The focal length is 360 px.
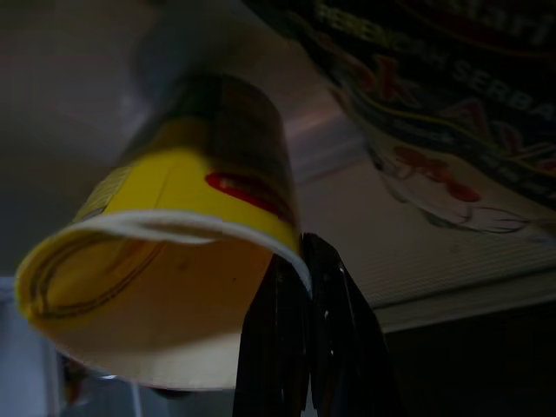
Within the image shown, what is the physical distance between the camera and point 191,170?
3.68 inches

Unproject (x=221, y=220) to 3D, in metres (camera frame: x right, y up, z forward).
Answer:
(-0.013, -0.003, 0.077)

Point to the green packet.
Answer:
(452, 96)

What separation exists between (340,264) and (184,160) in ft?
0.167

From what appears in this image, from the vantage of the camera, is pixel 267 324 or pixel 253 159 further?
pixel 253 159

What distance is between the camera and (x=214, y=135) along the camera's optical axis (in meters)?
0.115

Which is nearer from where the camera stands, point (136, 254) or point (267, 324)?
point (267, 324)

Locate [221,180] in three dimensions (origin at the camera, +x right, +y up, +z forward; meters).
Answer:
(-0.015, 0.007, 0.092)

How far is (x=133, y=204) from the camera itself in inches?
3.12

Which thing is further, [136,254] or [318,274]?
[136,254]

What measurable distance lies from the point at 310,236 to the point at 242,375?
1.56 inches

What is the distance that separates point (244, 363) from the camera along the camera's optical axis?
0.069m

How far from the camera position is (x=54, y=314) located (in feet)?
0.308

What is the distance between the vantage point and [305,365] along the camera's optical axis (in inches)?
2.72

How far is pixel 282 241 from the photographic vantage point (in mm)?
82

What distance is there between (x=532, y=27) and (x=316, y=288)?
3.41 inches

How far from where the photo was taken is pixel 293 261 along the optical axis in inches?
3.21
